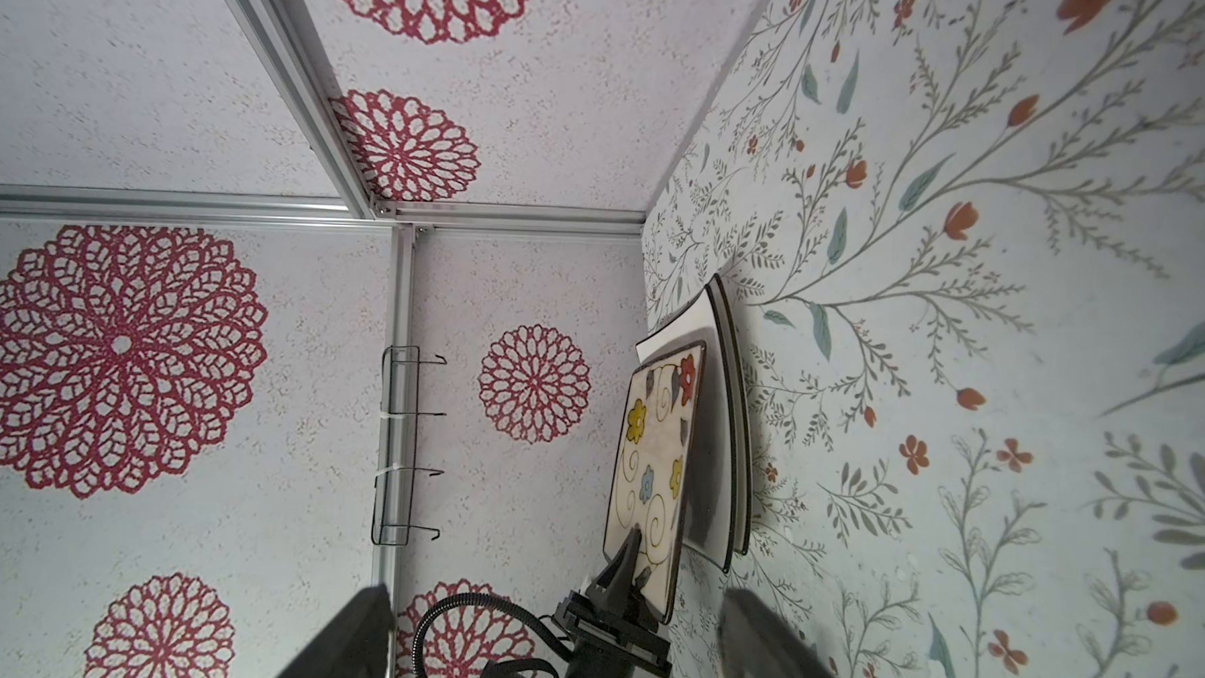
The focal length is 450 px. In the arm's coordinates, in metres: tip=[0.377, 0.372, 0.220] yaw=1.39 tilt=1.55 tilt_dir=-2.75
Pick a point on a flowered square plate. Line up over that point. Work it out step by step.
Flowered square plate: at (657, 434)
Where the gripper would land: right of the picture
Offset right in the picture ≈ -0.318 m
Offset up in the picture ≈ 0.166 m
Picture right, in the arm's axes = (cos(yaw), sin(yaw)) = (cos(1.39), sin(1.39)) = (0.180, 0.984)
Picture up, in the arm's axes = (-sin(yaw), cos(yaw)) = (-0.984, 0.180)
Move = offset right × picture right + offset up × picture up = -0.318 × (0.180, 0.984) + 0.166 × (-0.984, 0.180) = (-0.221, -0.283) m
Target = tip + move = (0.377, 0.372) + (-0.221, -0.283) = (0.156, 0.089) m
Length of the move = √((-0.221)² + (-0.283)²) = 0.359 m
Lined up already (within 0.02 m)? 0.359 ≥ 0.02, so no
